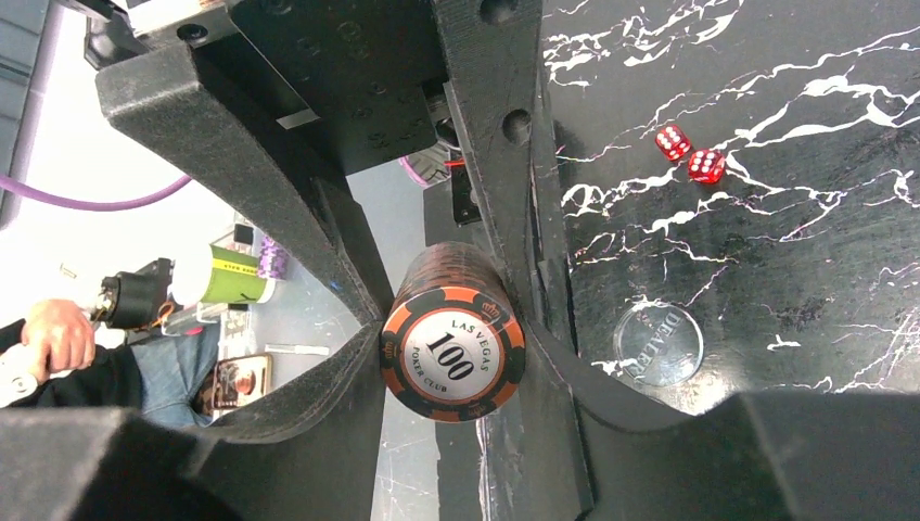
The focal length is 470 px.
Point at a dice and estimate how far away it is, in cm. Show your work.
Location: (707, 160)
Edge pixels: (688, 166), (724, 166)
Span in the image = 724 − 688 = 36 px
Physical span ≈ 2.4 cm
Depth = focal length × physical span / span in the image = 470 × 2.4 / 36 = 31.3 cm
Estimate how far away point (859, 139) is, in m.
0.271
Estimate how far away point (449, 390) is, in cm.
13.0
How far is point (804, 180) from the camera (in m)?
0.284
